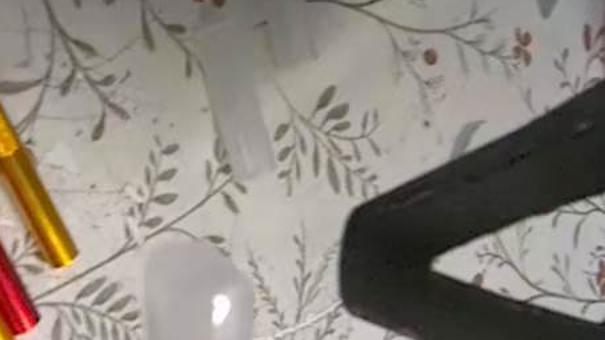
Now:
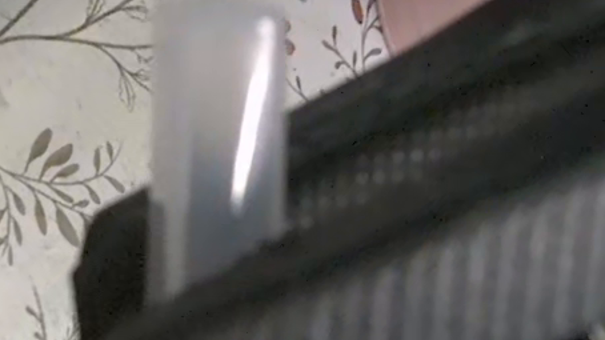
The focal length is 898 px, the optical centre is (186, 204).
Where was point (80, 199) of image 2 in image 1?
[346, 153]
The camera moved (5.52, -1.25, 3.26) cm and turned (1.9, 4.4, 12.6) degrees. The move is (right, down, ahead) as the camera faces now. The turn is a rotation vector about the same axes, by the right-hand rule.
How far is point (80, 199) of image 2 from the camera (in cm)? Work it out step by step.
Match in image 1: (346, 153)
Lens distortion: small
Without the rotation = (346, 153) rotated by (-1.9, -4.4, -12.6) degrees = (264, 157)
Parallax in x = 264 - 80 = 184 px
Pixels from centre = 264 - 186 = 78 px
Depth = (focal length · move right - pixels from centre · move ahead) / parallax = (898 · 5.52 - 78 · 3.26) / 184 = (4956.96 - 254.28) / 184 = 4702.68 / 184 = 25.6 cm
